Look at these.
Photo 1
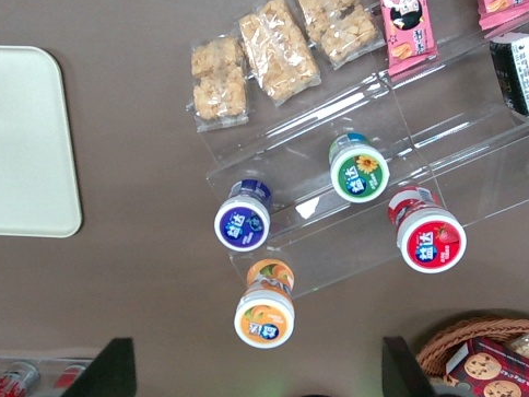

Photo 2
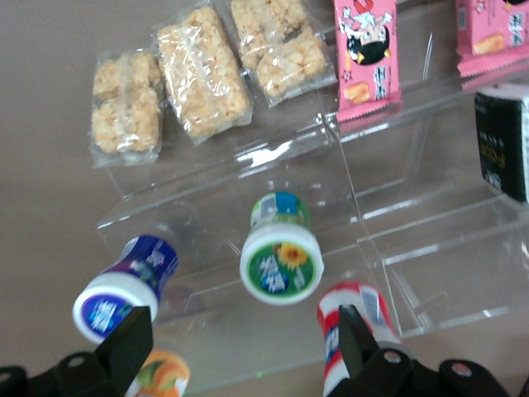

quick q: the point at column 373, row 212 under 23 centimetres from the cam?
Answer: No
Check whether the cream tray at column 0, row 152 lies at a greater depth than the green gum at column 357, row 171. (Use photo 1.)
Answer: Yes
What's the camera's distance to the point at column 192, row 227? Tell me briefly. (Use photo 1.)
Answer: 61.9 centimetres.
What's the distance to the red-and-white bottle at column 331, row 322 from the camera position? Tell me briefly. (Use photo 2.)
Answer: Depth: 21.0 centimetres.
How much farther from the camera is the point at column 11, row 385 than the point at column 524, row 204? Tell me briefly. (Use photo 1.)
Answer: About 11.6 centimetres further away.
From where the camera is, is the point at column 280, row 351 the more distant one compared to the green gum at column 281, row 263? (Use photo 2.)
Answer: Yes
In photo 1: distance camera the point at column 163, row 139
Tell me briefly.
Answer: Depth: 58.1 centimetres.
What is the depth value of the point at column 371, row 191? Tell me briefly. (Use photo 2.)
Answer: Depth: 36.3 centimetres.
